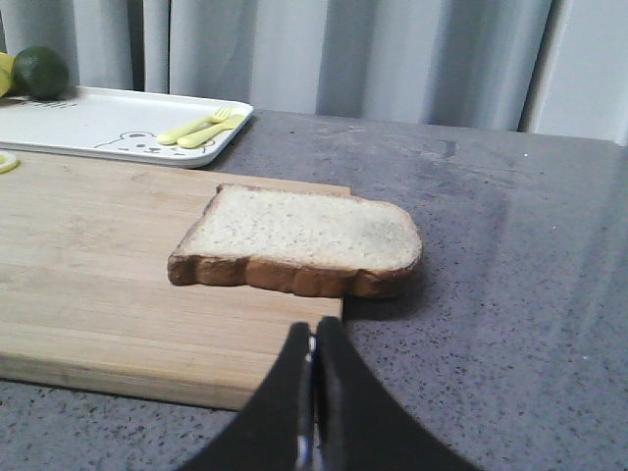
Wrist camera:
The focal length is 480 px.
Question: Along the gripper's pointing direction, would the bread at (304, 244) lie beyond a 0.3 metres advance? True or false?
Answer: False.

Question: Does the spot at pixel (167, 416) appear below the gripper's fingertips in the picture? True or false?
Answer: True.

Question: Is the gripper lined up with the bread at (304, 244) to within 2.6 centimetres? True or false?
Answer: False.

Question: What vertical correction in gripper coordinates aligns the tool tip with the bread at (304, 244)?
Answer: 0.037 metres down.

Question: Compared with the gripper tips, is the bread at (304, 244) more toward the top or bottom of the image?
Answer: Top.

